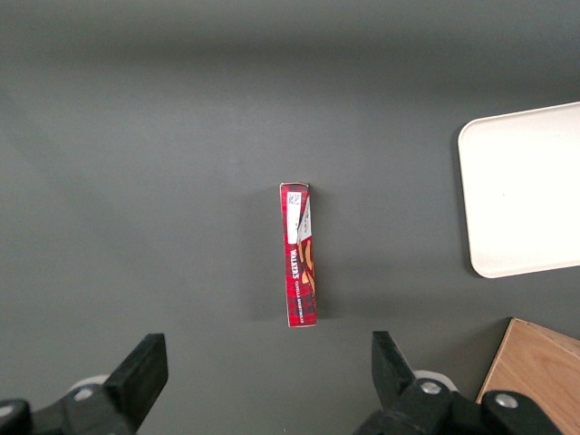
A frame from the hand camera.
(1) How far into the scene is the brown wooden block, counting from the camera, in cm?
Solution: The depth is 52 cm.
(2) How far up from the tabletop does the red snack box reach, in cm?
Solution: It stands 11 cm high.
